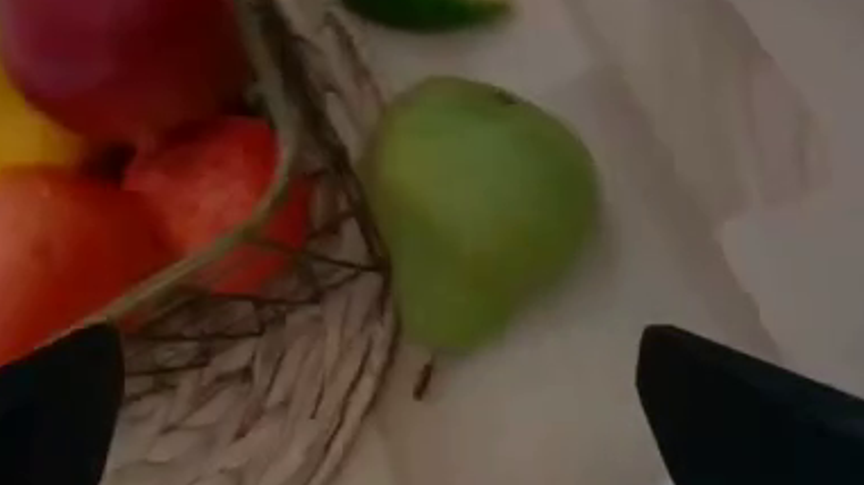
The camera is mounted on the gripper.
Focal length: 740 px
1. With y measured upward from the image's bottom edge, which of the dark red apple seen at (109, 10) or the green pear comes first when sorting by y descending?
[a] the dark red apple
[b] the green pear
a
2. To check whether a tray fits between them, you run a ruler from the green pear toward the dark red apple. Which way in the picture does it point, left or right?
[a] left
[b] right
a
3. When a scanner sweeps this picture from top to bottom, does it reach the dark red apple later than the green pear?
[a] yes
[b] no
b
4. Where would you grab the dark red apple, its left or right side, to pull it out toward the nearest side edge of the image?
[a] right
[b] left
b
